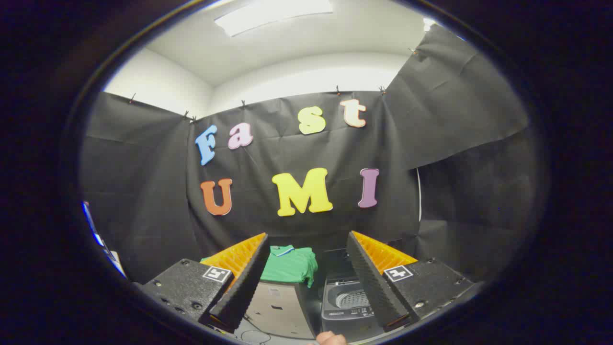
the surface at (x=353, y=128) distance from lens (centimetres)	101
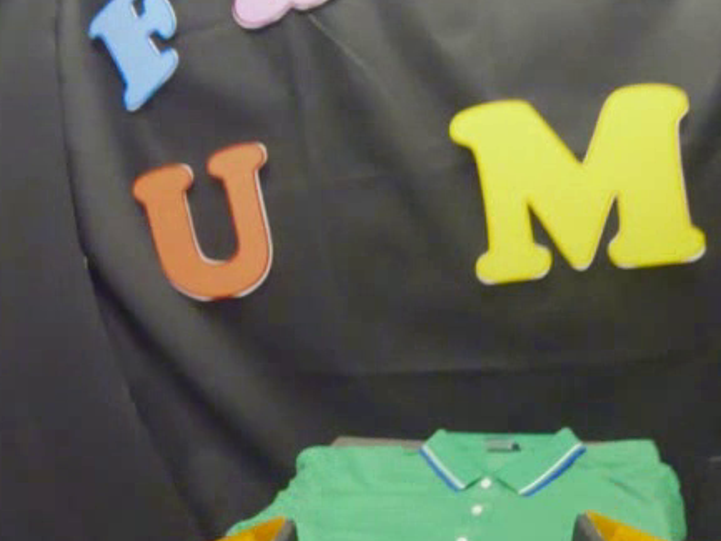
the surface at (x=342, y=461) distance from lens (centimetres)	55
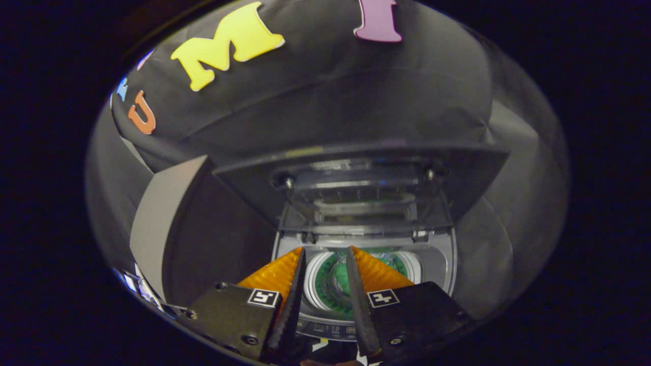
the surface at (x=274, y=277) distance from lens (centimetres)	9
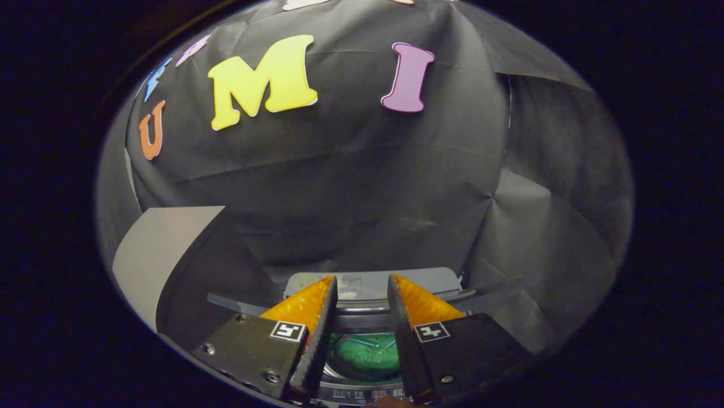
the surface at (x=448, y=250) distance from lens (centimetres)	68
